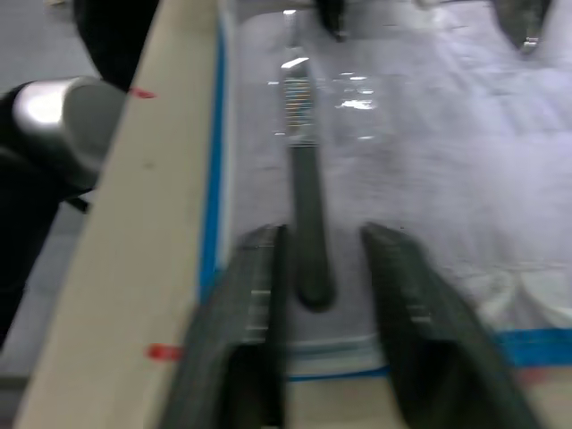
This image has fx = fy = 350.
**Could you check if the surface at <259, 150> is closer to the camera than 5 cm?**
No.

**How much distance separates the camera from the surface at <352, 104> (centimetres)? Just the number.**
12.4

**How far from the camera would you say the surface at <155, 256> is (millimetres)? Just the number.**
110

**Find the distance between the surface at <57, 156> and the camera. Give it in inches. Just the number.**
10.1

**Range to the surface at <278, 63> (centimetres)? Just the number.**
13.6

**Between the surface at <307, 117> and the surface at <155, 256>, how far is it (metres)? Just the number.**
0.068

